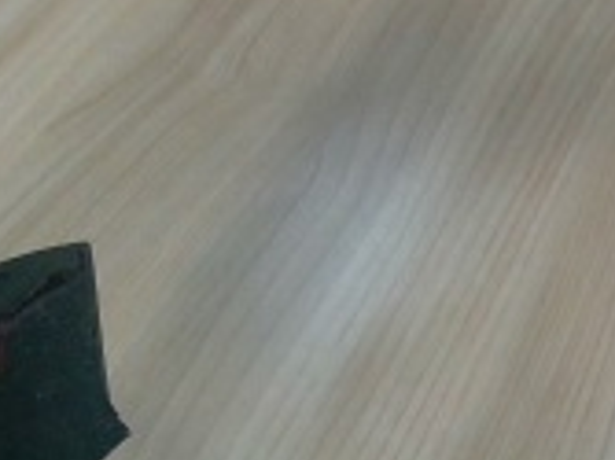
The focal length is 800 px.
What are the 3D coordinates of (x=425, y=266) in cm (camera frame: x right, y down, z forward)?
(3.8, 1.2, 24.9)

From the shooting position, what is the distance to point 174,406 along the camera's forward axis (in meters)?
0.236

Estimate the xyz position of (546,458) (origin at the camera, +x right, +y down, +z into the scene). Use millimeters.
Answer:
(66, 63, 212)

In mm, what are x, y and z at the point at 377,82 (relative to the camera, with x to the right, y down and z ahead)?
(26, -54, 294)

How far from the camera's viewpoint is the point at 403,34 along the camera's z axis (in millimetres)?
305

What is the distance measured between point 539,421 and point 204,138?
15.1cm

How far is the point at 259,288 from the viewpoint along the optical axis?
0.832 feet

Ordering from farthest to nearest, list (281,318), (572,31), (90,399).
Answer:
1. (572,31)
2. (281,318)
3. (90,399)

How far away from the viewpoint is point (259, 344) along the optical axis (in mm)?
244

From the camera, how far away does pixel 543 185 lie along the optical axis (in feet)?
0.852

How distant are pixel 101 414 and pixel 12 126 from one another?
235mm

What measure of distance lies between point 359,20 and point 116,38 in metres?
0.095

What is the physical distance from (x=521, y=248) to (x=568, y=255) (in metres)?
0.015

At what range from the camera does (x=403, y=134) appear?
27.9cm

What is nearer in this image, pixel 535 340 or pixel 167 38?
pixel 535 340

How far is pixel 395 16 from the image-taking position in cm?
31.2

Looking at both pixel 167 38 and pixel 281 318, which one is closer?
pixel 281 318

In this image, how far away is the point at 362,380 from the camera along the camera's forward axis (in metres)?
0.232

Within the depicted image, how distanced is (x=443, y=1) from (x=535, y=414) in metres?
0.170

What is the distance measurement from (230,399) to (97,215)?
84 mm

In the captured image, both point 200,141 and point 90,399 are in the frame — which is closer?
point 90,399

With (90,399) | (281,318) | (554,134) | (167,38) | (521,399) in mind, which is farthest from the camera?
(167,38)

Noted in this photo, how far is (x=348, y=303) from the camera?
24.6 centimetres
